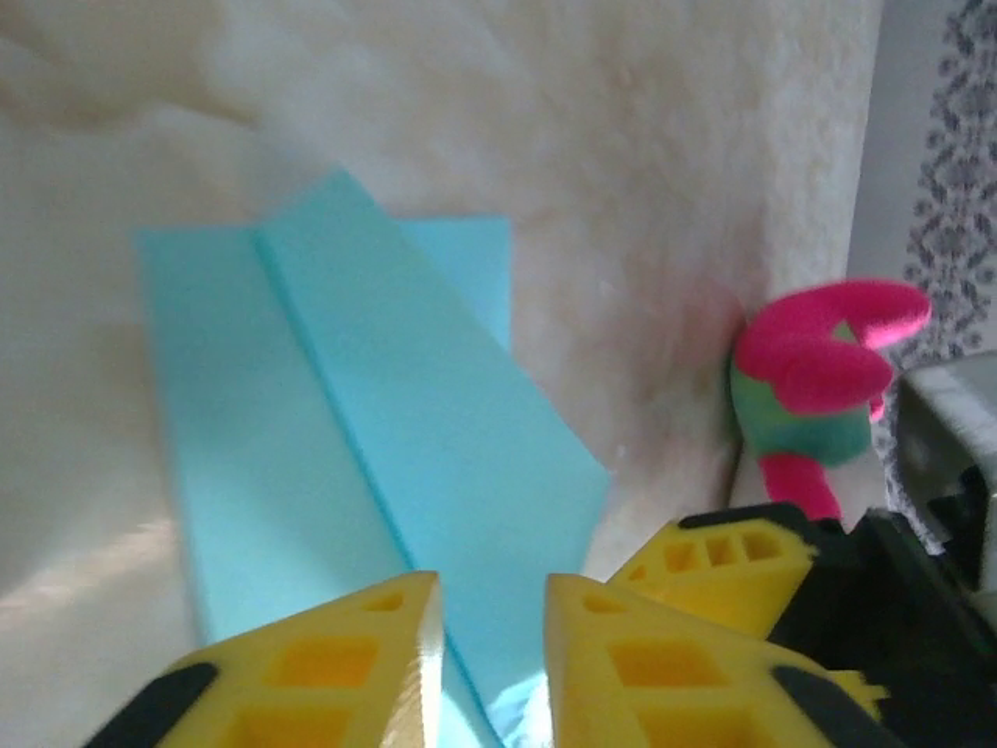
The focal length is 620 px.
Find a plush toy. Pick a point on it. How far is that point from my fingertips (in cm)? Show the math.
Where the fingertips would meet: pixel (493, 603), depth ≈ 9.4 cm
Plush toy: pixel (812, 377), depth ≈ 28.2 cm
Ahead = object depth - fingertip depth = 28.2 - 9.4 = 18.8 cm
Right of the fingertips ≈ 14.9 cm
Down from the fingertips ≈ -3.5 cm
Total distance = √(ahead² + right² + down²) = √(18.8² + 14.9² + (-3.5)²) = 24.2 cm
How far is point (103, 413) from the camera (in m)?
0.100
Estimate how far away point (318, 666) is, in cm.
7.3
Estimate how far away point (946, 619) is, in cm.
15.3
